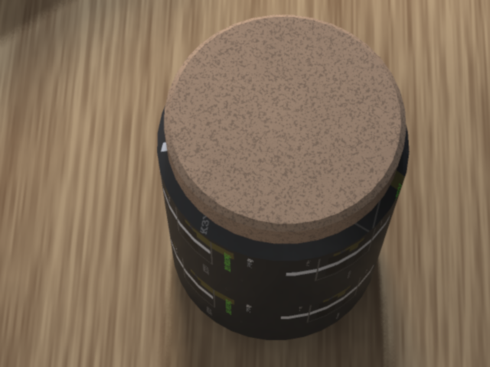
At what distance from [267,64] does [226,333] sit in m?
0.137

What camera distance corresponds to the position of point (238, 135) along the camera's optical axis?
0.380 meters

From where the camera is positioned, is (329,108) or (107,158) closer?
(329,108)

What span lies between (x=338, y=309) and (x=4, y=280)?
0.465ft

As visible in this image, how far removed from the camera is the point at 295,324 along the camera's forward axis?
1.492 feet

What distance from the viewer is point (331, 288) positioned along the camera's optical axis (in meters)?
0.424

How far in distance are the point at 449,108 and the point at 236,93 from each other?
16.6 centimetres

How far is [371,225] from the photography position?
1.274 feet

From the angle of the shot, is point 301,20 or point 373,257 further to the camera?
point 373,257

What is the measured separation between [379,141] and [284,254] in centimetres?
4.8

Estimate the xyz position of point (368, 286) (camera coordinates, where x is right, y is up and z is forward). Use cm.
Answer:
(5.2, -4.3, 48.9)

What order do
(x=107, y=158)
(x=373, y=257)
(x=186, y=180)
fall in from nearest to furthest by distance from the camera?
1. (x=186, y=180)
2. (x=373, y=257)
3. (x=107, y=158)

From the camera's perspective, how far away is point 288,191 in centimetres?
37.2

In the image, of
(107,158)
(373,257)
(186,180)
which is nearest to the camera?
(186,180)

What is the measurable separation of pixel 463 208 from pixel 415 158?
0.031 meters

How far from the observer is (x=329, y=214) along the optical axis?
36.9 cm

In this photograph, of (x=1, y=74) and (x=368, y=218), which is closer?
(x=368, y=218)

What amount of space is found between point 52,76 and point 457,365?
220 mm

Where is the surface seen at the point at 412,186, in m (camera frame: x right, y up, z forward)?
(0.073, -0.001, 0.507)

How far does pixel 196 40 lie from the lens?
0.535 m

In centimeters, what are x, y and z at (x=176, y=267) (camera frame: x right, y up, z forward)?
(-2.8, -3.5, 47.8)

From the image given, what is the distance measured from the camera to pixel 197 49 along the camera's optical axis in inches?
15.51

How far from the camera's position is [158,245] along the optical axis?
0.496 metres
